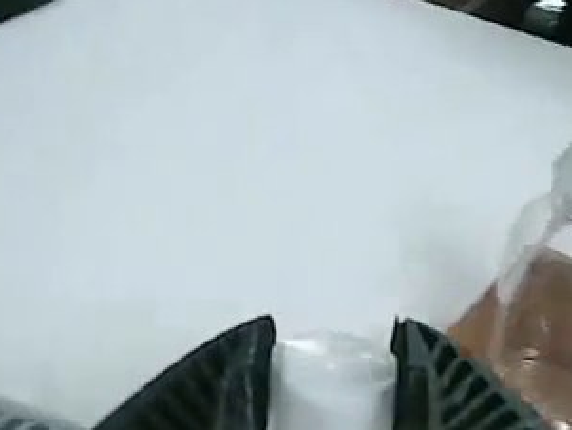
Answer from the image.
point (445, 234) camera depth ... 16.2in
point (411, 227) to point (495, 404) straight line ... 12.1in
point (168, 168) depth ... 18.1in
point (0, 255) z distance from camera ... 16.2in
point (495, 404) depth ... 4.5in
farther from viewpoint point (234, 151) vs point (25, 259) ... point (234, 151)
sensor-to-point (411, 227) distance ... 16.5in
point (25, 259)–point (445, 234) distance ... 7.8in
